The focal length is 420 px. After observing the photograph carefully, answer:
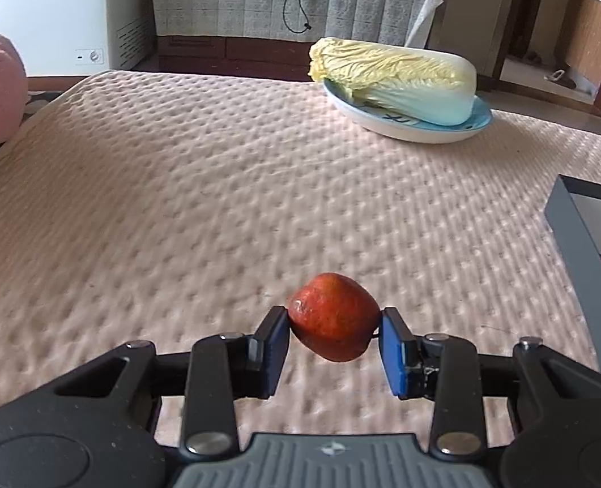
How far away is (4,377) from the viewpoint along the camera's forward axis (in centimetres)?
18.4

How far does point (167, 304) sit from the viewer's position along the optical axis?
24.3 cm

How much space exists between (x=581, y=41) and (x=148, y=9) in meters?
3.01

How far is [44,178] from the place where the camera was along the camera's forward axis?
0.32 meters

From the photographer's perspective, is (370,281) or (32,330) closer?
(32,330)

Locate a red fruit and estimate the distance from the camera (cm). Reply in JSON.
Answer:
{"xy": [333, 317], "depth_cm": 13.8}

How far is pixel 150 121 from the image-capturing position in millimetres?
411

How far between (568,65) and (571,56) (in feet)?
0.28

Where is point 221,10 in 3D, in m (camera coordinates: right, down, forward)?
(-0.343, -0.956, 1.542)

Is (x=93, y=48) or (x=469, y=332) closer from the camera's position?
(x=469, y=332)

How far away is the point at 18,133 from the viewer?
36.1 cm

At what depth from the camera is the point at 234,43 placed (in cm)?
163.0

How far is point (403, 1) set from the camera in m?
1.44

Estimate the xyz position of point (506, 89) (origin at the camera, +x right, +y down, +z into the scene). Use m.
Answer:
(1.175, -0.886, 2.114)

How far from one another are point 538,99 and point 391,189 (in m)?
2.38

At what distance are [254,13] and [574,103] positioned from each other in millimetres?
2049

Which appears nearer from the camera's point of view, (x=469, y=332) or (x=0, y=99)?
(x=469, y=332)

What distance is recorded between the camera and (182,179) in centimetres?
33.9
